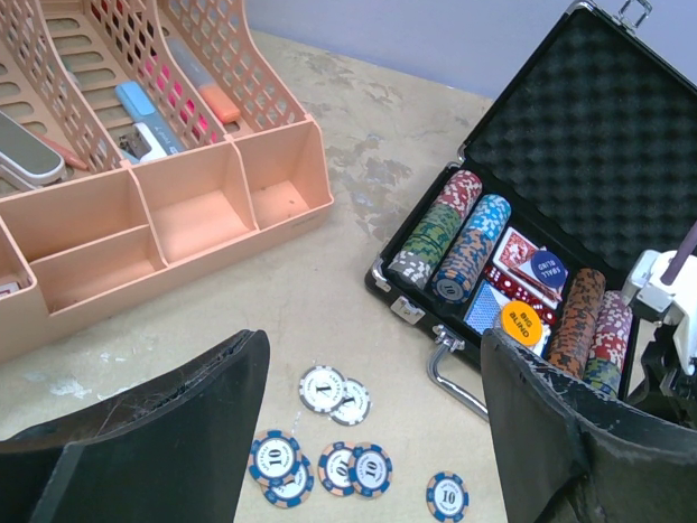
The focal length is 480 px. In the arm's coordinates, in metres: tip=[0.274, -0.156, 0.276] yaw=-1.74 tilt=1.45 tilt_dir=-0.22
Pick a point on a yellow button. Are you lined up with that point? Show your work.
Yellow button: pixel (522, 321)
Spot straight below the gripper: (236, 484)
Gap right in the image ≈ 0.244 m
Gap up in the image ≈ 0.162 m
Image right, in the arm's axes = (cos(yaw), sin(yaw)) = (cos(-1.74), sin(-1.74)) = (-0.168, -0.986)
Image up, in the arm's axes = (-sin(yaw), cos(yaw)) = (0.986, -0.168)
Move = gap right × image right + gap up × image up = 0.244 × (-0.168, -0.986) + 0.162 × (0.986, -0.168) = (0.119, -0.268) m
New position = tip + move = (0.274, -0.156) + (0.119, -0.268) = (0.393, -0.424) m
Length of the move = √(0.119² + (-0.268)²) = 0.293 m
Lined up (within 0.02 m)? 0.293 ≥ 0.02, so no
